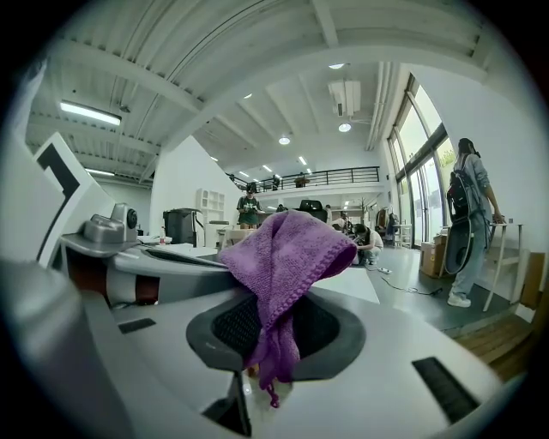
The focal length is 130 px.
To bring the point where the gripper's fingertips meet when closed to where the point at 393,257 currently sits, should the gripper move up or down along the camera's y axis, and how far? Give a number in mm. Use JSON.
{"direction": "down", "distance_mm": 773}

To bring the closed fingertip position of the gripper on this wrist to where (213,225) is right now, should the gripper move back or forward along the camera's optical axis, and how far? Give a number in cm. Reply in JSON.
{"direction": "forward", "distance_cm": 366.1}

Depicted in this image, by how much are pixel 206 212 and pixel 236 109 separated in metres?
4.203

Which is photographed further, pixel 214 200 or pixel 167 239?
pixel 214 200

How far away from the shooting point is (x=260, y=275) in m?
0.088

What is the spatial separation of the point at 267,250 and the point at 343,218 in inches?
153.27

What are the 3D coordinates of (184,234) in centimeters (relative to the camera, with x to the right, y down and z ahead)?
(-183.4, 26.2, 225.5)

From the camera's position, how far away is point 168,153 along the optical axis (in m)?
2.347

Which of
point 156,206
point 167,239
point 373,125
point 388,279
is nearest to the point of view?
point 388,279

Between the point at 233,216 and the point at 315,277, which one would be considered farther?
the point at 233,216

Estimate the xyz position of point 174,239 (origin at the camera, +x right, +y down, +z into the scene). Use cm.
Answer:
(-206.5, 36.9, 220.1)

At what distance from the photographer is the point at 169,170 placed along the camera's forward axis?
2.470 meters

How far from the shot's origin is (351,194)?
5.291 meters

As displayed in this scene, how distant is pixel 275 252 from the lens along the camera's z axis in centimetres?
9.8

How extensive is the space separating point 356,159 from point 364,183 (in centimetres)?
121.7

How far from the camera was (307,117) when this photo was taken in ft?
15.167

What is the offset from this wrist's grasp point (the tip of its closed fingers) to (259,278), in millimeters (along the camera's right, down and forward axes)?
(-5, -13, -20)

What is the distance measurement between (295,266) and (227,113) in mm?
6461

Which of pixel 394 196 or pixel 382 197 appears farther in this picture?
pixel 382 197

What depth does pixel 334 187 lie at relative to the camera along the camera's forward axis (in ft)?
18.128

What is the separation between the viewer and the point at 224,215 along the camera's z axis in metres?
4.616

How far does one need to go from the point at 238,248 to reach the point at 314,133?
7152 millimetres

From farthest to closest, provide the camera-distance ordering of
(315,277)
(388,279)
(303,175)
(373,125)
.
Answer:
(303,175)
(373,125)
(388,279)
(315,277)

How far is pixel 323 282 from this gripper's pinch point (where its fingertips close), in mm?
568

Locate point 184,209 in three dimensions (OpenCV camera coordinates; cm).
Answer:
(-185.2, -23.6, 227.8)

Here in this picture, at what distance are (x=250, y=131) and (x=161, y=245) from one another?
20.781ft

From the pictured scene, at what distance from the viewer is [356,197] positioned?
5397 mm
